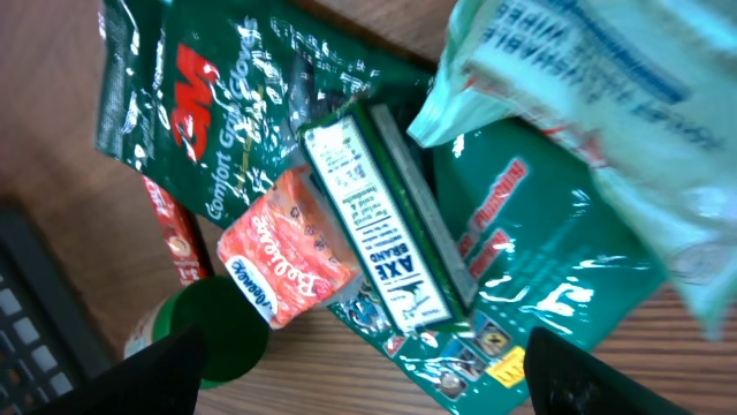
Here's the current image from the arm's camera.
how far ahead of the gripper tips is the teal packet seen at (564, 269) along its axis
In centimetres, please. Format: JSON Answer: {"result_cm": 4.4}
